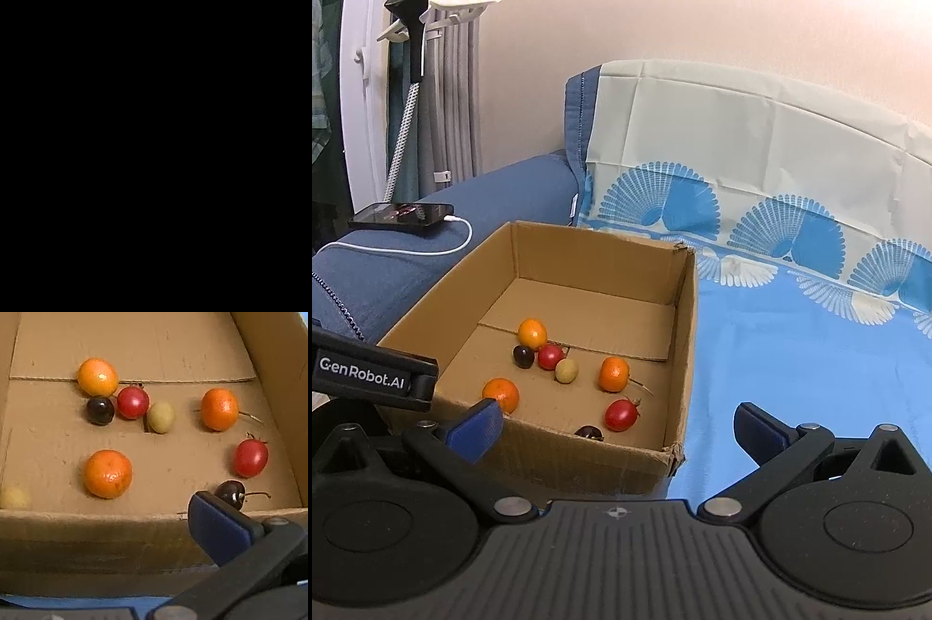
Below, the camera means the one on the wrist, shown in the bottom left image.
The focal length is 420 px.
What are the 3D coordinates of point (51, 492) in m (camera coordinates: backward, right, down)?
(-0.333, -0.083, 0.022)

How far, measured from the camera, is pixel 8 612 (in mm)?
62

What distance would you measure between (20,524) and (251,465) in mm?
211

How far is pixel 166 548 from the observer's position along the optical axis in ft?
0.818

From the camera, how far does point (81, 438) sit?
369 mm

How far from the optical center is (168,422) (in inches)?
14.88

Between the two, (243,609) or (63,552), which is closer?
(243,609)

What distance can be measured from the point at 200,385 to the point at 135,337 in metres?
0.097

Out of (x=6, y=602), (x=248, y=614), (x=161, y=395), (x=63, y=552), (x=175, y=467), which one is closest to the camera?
(x=248, y=614)

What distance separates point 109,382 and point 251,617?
0.335 meters

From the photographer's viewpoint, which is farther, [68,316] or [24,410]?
[68,316]

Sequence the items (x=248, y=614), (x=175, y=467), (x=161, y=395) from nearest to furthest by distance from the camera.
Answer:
(x=248, y=614), (x=175, y=467), (x=161, y=395)

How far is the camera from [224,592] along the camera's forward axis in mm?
76

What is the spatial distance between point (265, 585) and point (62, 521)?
0.495ft

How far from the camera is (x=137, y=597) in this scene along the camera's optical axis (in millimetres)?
319

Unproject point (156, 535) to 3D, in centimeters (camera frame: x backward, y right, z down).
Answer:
(-23.4, 0.2, 4.0)

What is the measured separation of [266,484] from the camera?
36.7 cm

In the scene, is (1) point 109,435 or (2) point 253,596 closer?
(2) point 253,596

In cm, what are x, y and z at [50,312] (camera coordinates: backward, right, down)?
(-45.3, -12.0, -18.1)

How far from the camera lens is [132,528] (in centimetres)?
22.5

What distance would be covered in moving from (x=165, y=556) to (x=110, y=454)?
0.332ft

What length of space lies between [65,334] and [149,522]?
0.293 metres

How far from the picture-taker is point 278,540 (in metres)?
0.097
